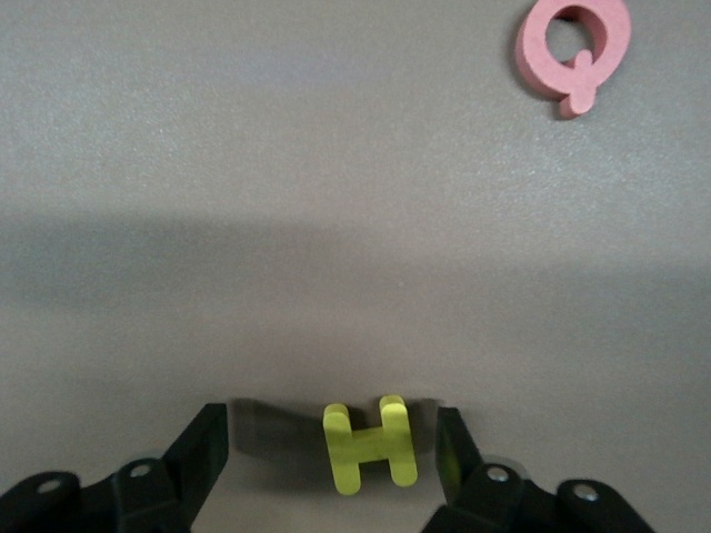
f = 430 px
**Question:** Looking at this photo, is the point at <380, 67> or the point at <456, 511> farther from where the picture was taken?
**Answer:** the point at <380, 67>

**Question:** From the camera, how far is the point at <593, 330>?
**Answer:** ~149 mm

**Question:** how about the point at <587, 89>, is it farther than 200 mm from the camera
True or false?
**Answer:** false

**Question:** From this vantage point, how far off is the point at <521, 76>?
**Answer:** ~137 mm

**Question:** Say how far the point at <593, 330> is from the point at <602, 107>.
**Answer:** ~75 mm

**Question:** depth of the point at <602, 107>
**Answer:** ~138 mm

